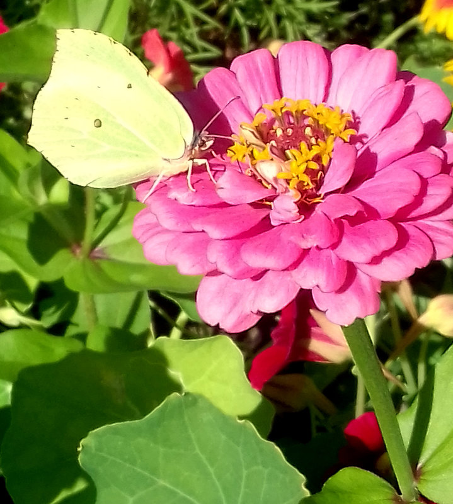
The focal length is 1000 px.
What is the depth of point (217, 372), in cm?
19.4
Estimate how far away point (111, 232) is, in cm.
22.5
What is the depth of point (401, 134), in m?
0.15
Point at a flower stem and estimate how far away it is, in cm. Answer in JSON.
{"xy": [380, 404], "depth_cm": 15.8}
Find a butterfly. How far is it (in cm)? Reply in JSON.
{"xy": [109, 116], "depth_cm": 19.2}
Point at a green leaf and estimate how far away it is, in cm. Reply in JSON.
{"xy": [125, 264], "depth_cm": 21.7}
